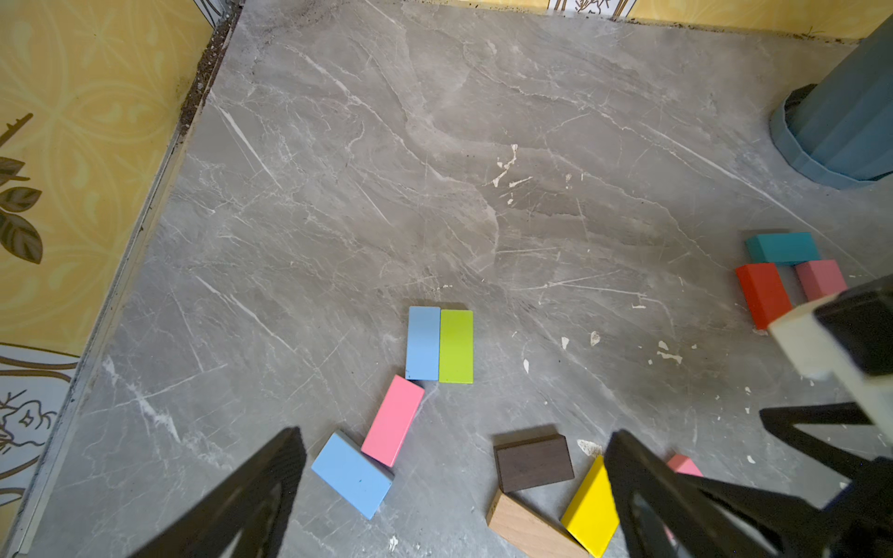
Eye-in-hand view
1. How much does the light blue block seen at (x=361, y=479) measure along its longest side? Tell me briefly.
2.3 inches.
2. What's the minimum gripper opening that fits around the pink block seen at (x=383, y=444)? Tell me briefly.
That'd be about 1.1 inches.
3. Tell me: the light blue block seen at (x=361, y=479) or the red block seen at (x=758, y=275), which is nearer the camera? Tell me briefly.
The light blue block sits closer.
